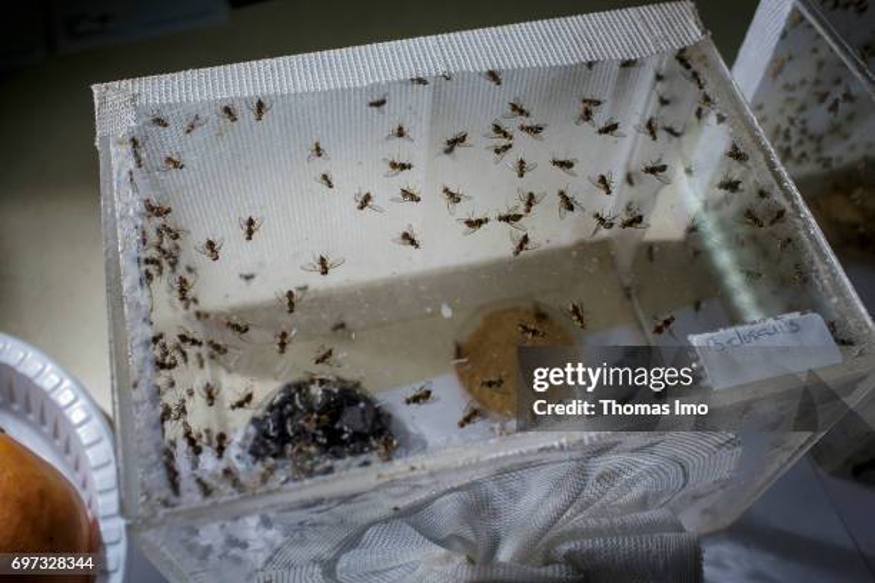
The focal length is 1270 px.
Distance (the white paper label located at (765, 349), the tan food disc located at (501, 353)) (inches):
5.7
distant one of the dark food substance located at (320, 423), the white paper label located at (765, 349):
dark food substance
